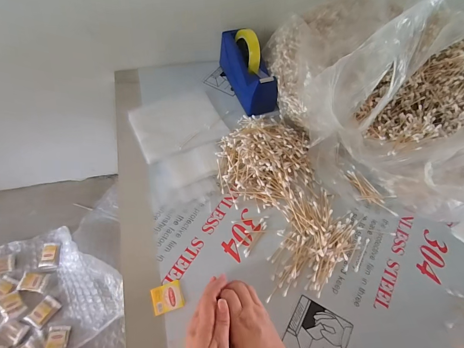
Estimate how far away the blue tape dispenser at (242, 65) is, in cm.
64.7
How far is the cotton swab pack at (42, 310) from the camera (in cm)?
79.1
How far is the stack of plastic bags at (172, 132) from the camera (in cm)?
63.1
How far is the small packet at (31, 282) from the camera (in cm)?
82.5
